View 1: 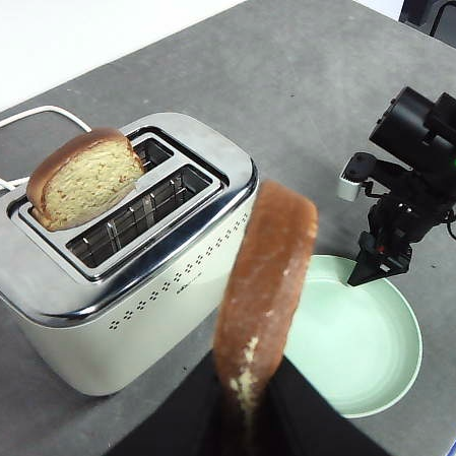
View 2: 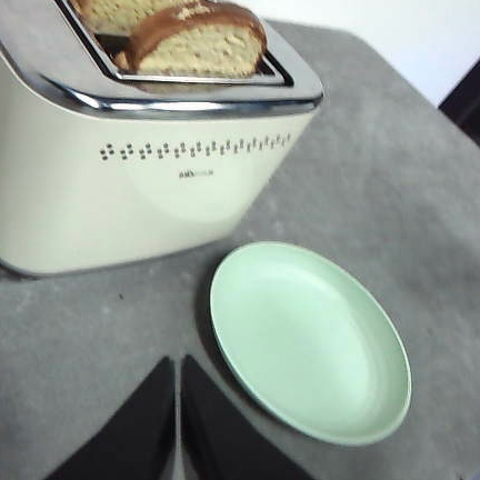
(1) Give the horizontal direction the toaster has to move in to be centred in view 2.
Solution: Right.
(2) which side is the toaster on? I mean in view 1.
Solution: Left.
